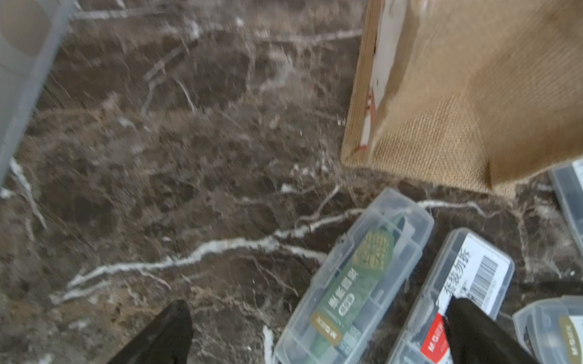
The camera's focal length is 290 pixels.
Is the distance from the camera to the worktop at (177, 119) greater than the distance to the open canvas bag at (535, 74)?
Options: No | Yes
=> Yes
